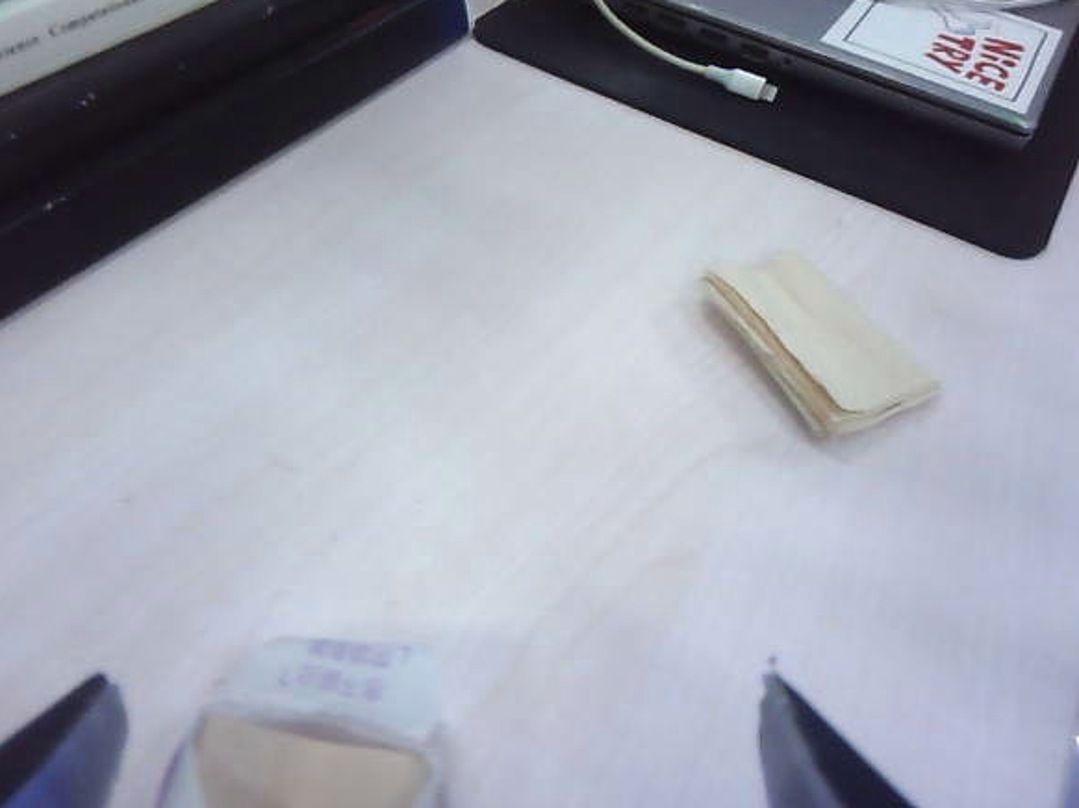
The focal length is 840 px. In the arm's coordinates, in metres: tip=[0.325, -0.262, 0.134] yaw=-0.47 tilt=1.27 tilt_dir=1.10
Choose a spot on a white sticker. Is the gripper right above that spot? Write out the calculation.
White sticker: at (940, 43)
Going straight down, the gripper lands: below the picture
Error right in the picture: about 0.197 m
Error up in the picture: about 0.336 m
Picture right, in the arm's axes = (cos(yaw), sin(yaw)) = (cos(-0.47), sin(-0.47)) = (0.892, -0.453)
Picture up, in the arm's axes = (-sin(yaw), cos(yaw)) = (0.453, 0.892)
Move = error right * picture right + error up * picture up = 0.197 * (0.892, -0.453) + 0.336 * (0.453, 0.892) = (0.328, 0.210) m
Goal = tip + move = (0.325, -0.262) + (0.328, 0.210) = (0.653, -0.052) m
Length of the move = sqrt(0.328^2 + 0.210^2) = 0.389 m
Lined up (within 0.02 m)? 0.389 >= 0.02, so no
